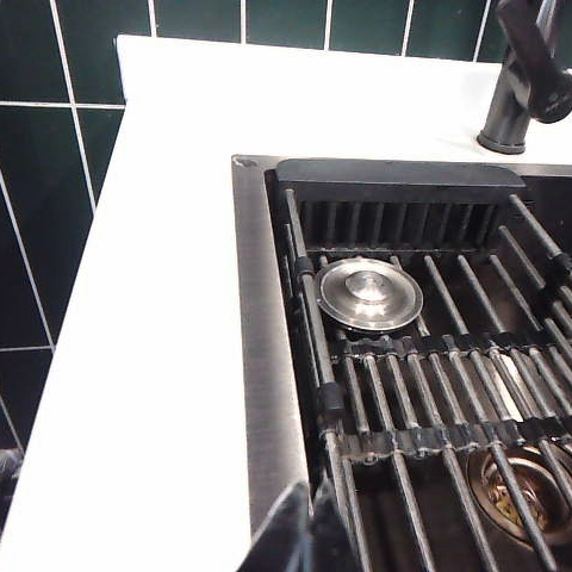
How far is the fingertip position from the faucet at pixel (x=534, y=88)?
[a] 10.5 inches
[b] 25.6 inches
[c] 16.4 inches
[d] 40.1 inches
c
